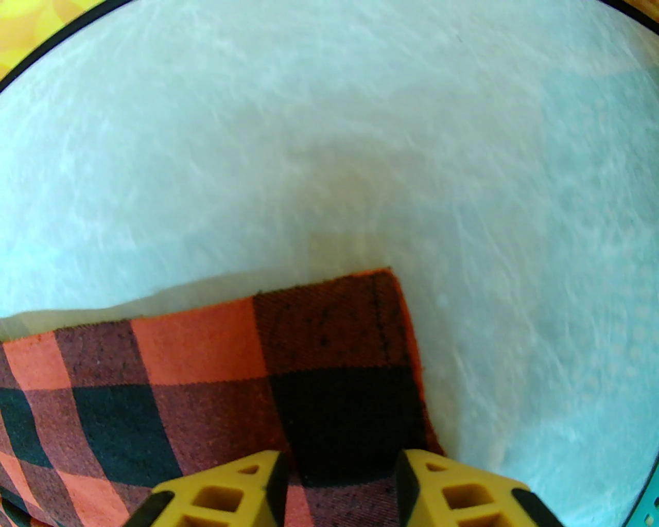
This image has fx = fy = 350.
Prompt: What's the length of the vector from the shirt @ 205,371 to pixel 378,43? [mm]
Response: Looks like 103 mm.

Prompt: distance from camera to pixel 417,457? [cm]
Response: That's 7.9 cm.

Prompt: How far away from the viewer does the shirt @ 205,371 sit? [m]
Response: The shirt @ 205,371 sits about 0.086 m away.

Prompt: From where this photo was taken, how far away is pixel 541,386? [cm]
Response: Roughly 8.1 cm from the viewpoint.

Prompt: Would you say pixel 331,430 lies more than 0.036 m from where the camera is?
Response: yes

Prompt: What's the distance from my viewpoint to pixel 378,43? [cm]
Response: The camera is 8.0 cm from pixel 378,43.

